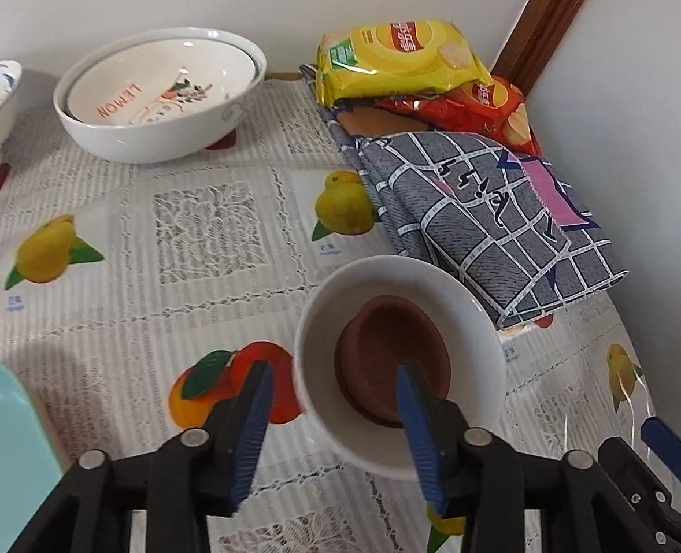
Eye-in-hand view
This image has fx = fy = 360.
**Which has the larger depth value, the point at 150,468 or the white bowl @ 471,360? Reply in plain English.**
In terms of distance to the camera, between the point at 150,468 and the white bowl @ 471,360 the larger belongs to the white bowl @ 471,360.

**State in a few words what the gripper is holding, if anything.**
Nothing, it looks empty

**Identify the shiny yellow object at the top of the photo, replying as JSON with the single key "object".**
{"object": "bag of chips"}

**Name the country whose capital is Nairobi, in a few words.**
Kenya

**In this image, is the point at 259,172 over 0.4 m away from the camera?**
No.

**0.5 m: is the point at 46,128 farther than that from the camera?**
No.

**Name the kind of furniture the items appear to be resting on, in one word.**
Table

